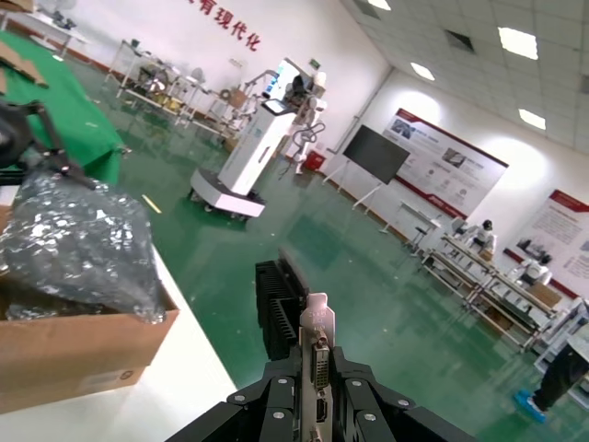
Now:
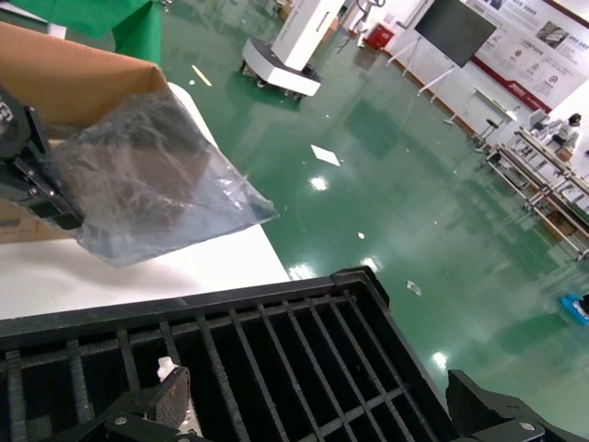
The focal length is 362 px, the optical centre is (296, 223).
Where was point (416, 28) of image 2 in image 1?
[344, 153]
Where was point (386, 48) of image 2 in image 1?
[320, 169]
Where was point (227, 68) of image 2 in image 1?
[175, 193]
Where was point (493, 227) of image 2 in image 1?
[439, 328]
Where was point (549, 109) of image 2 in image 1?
[465, 216]
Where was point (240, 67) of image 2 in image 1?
[188, 194]
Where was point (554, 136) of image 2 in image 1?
[474, 239]
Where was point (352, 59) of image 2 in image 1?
[291, 181]
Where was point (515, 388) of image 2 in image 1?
out of view
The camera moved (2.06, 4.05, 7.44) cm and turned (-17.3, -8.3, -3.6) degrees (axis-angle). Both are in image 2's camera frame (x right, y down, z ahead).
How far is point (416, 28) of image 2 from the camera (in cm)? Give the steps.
Same point in image 1: (344, 153)
Lens distortion: small
Corrected for the turn = (344, 153) rotated by (17.3, 8.3, 3.6) degrees = (417, 29)
Parallax in x = 417 - 416 = 1 px, too small to triangulate
Depth ≈ 688.8 cm
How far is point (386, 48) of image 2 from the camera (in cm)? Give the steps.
Same point in image 1: (320, 169)
Lens distortion: small
Corrected for the turn = (320, 169) rotated by (17.3, 8.3, 3.6) degrees = (387, 49)
Parallax in x = 387 - 386 = 1 px, too small to triangulate
Depth ≈ 757.2 cm
